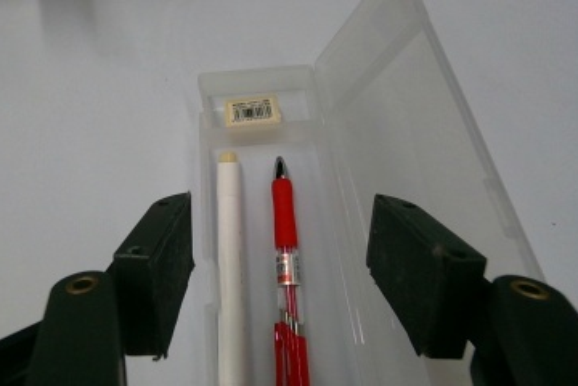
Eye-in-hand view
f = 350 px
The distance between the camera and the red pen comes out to 16.1 cm.
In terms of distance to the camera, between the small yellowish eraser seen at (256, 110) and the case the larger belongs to the small yellowish eraser.
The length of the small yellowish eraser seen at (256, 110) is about 3.2 cm.
